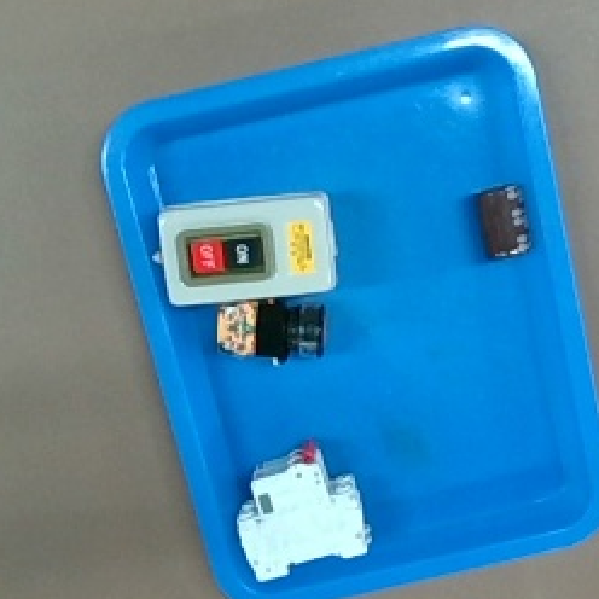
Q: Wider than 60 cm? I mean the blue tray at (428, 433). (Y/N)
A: N
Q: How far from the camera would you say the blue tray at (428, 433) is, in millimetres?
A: 625
